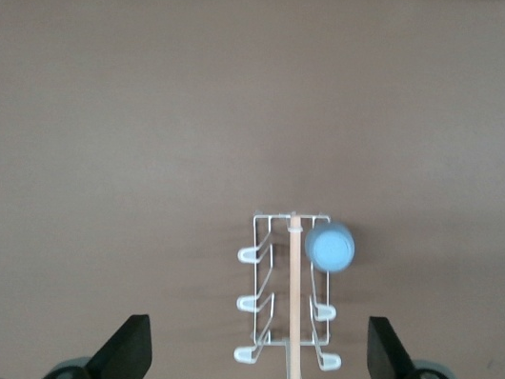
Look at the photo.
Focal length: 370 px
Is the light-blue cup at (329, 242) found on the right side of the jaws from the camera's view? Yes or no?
Yes
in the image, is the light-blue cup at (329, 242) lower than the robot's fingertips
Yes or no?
No.
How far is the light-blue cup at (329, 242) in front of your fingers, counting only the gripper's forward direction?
Around 13.0 in forward.
